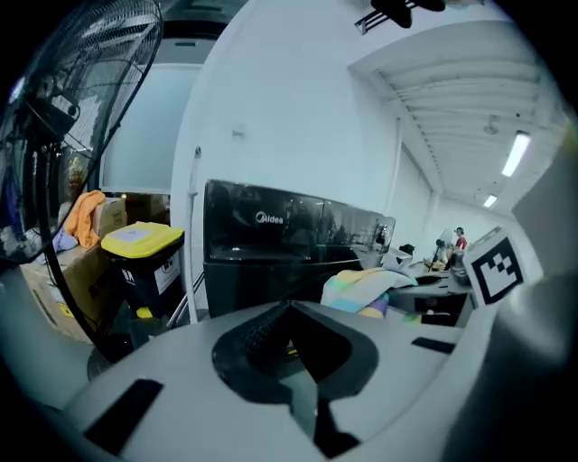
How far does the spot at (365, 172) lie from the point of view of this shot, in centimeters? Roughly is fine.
126 centimeters

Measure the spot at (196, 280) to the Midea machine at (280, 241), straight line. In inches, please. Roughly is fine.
24 inches

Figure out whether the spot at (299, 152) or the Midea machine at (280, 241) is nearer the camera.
the Midea machine at (280, 241)

